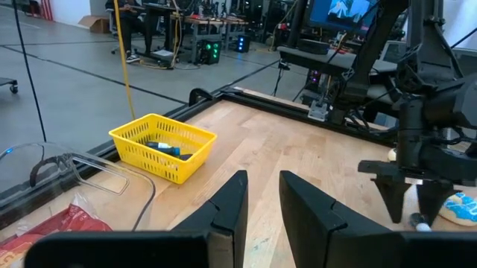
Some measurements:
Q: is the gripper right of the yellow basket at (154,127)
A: yes
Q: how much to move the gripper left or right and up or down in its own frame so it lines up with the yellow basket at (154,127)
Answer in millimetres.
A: left: 185 millimetres / down: 93 millimetres
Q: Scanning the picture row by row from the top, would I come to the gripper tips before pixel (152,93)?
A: no
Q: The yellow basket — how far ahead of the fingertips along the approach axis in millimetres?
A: about 366 millimetres
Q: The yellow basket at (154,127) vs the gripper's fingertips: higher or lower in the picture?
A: higher
